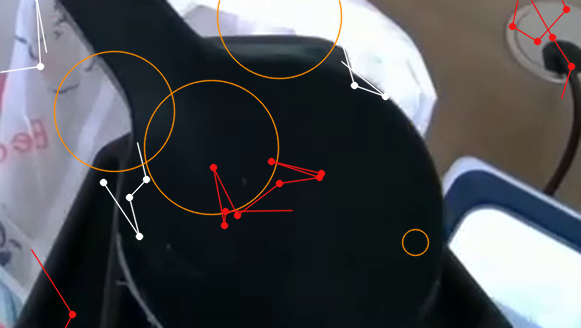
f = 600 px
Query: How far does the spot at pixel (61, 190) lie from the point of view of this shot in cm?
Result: 30.4 cm.
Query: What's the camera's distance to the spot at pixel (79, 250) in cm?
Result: 9.0 cm.
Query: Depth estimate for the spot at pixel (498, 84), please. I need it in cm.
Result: 37.3 cm.
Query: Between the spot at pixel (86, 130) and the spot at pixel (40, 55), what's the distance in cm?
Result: 5.0 cm.
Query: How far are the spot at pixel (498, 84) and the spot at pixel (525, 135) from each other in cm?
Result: 3.5 cm.
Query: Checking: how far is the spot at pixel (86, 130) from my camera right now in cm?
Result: 32.2 cm.
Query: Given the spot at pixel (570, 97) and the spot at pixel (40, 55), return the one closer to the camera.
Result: The spot at pixel (40, 55).
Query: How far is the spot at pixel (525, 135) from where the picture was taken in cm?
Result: 35.8 cm.
